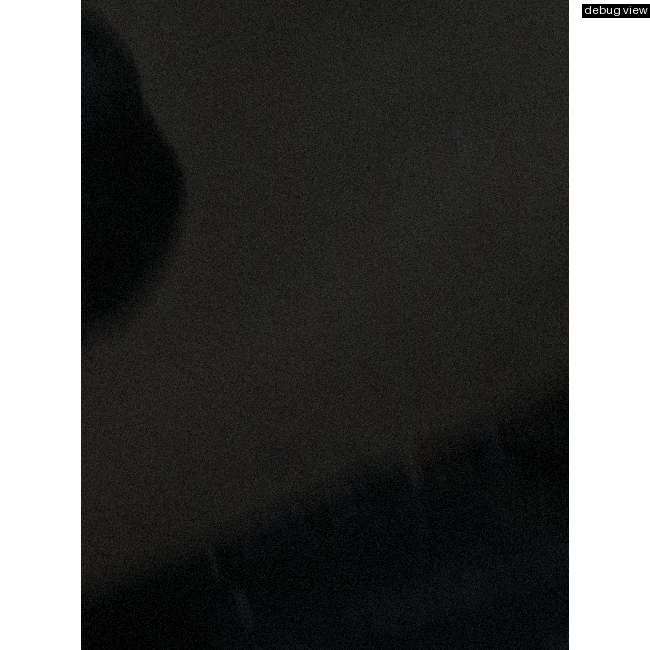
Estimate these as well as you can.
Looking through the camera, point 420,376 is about 32.7 cm away.
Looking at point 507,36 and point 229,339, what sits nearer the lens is point 507,36.
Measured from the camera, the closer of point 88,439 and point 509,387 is point 509,387.
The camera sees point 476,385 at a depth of 32.3 cm.
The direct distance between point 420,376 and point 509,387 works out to 3.2 cm.
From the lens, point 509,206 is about 28.5 cm away.
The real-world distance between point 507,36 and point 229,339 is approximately 14.3 cm.
